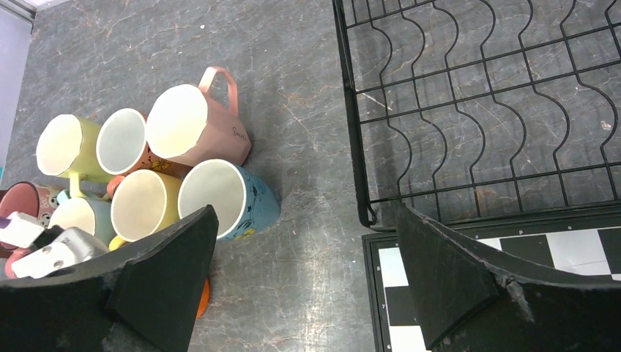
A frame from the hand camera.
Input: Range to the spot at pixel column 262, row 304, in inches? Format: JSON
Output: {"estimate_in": 15.0}
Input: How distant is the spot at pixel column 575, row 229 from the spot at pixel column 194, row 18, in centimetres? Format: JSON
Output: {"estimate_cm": 57.2}
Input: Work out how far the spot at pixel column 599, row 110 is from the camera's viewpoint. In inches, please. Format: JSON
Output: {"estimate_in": 11.1}
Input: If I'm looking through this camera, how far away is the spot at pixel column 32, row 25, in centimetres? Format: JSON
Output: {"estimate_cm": 74.0}
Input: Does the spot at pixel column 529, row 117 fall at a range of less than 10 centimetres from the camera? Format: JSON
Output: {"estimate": false}
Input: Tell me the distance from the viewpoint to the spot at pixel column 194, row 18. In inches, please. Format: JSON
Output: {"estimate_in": 20.4}
